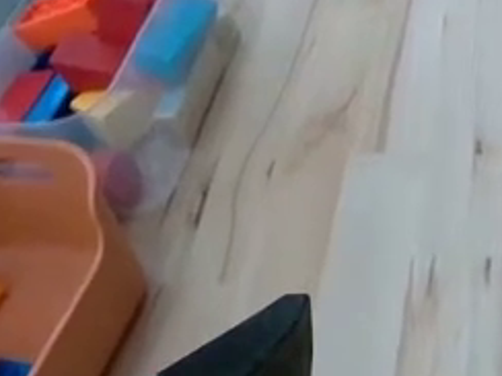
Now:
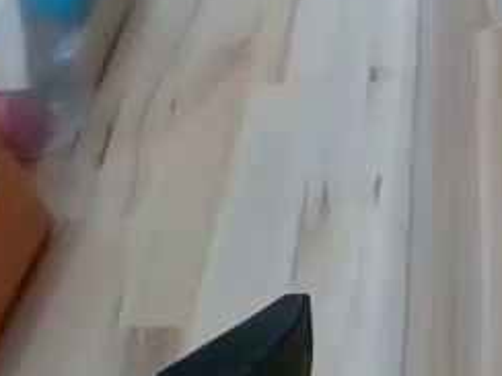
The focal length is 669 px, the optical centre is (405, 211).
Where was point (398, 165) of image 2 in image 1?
out of view
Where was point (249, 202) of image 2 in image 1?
[352, 277]
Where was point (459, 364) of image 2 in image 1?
out of view
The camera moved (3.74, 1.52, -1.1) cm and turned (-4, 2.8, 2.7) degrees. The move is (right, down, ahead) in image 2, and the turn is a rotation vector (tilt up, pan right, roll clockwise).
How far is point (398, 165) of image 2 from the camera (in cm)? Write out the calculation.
Match in image 1: out of view, so can't triangulate
Estimated depth ≈ 33.2 cm
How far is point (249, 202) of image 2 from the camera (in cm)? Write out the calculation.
Match in image 1: (352, 277)
Lens distortion: small
Corrected for the turn = (352, 277) rotated by (4, -2.8, -2.7) degrees = (321, 233)
Parallax in x = 321 - 249 = 72 px
Pixels from centre = 321 - 405 = -84 px
Depth = (focal length · move right - pixels from centre · move ahead) / parallax = (669 · 3.74 - (-84) · (-1.1)) / 72 = (2502.06 - 92.4) / 72 = 2409.66 / 72 = 33.5 cm
